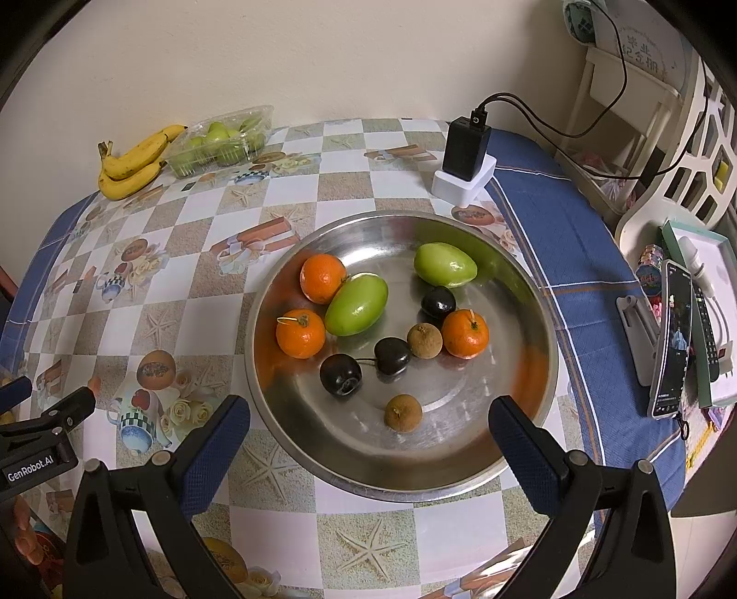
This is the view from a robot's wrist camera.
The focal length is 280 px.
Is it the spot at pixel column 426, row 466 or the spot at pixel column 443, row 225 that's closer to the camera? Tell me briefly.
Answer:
That's the spot at pixel column 426, row 466.
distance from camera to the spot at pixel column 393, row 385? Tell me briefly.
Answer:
It's about 20.3 cm away.
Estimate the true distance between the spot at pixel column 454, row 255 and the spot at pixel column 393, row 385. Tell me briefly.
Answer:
Close to 11.5 cm.
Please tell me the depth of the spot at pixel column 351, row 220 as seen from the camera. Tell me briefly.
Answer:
24.1 cm, roughly.
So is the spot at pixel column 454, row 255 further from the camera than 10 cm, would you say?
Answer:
Yes
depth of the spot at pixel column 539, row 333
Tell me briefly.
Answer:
It's 19.3 cm away.
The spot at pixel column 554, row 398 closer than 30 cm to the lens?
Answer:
Yes
